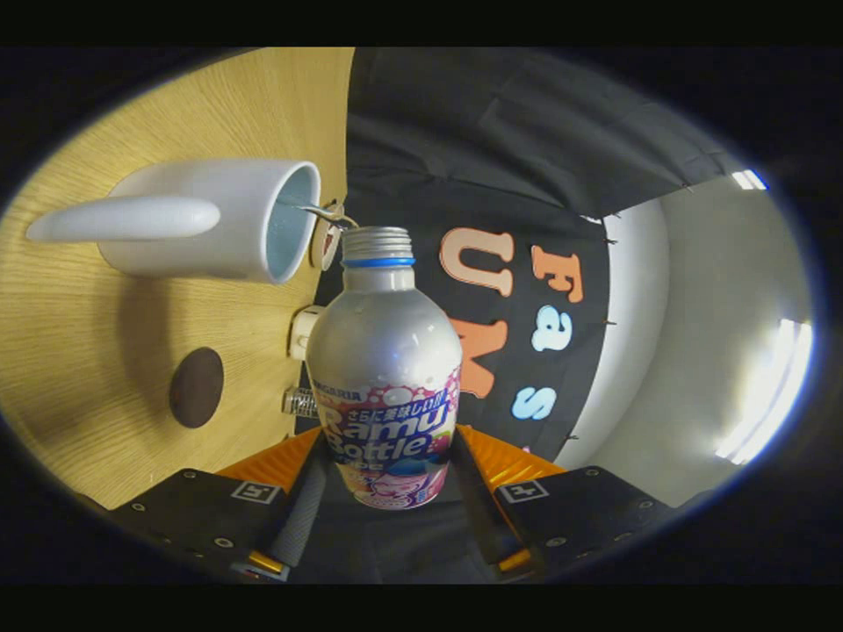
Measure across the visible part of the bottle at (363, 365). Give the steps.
Physical size ≈ 5.7 cm
Opposite edges: (307, 361), (459, 373)
Size in the image = √((459 − 307)² + (373 − 361)²) = 152 px
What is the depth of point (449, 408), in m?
0.107
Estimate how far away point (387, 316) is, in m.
0.095
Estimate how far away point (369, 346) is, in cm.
9.2
